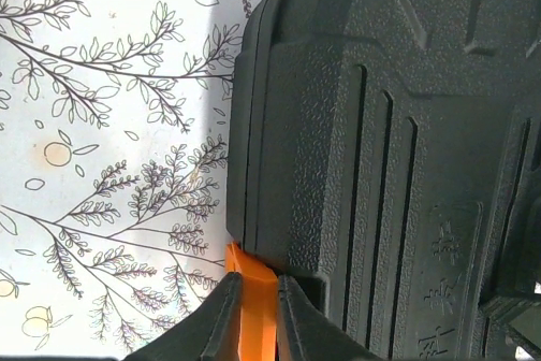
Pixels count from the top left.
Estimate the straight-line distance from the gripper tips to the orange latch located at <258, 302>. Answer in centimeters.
1.1 cm.
